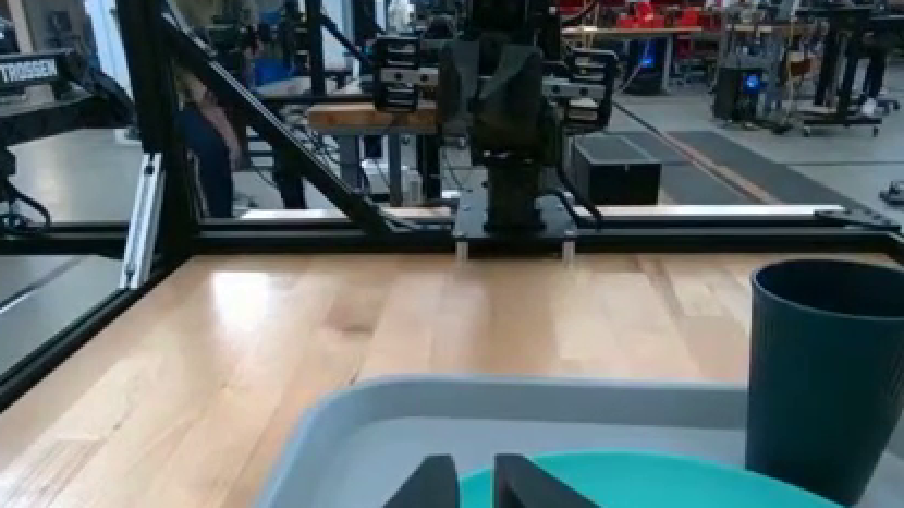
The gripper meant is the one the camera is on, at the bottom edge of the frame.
The TCP must translate sideways to align with the cup located at (848, 321), by 16.7 cm to the right.
From the lens, the cup located at (848, 321) is about 29.2 cm away.
